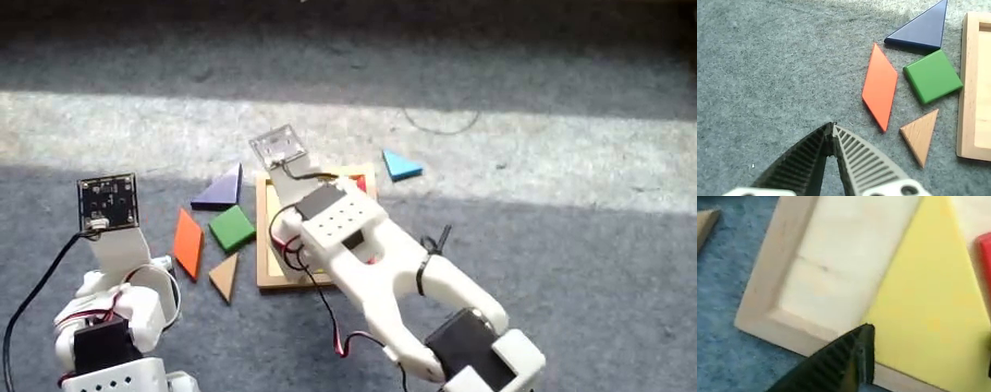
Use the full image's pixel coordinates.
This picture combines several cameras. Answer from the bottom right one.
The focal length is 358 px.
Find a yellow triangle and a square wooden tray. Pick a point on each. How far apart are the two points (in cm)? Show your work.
Yellow triangle: at (933, 306), depth ≈ 12.1 cm
Square wooden tray: at (797, 203), depth ≈ 11.0 cm
Offset in the image plane ≈ 5.4 cm
Depth offset = 12.1 - 11.0 = 1.1 cm
Distance = √(offset in the image plane² + depth offset²) = √(5.4² + 1.1²) = 5.5 cm
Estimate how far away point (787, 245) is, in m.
0.11
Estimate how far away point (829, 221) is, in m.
0.12
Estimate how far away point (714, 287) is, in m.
0.13
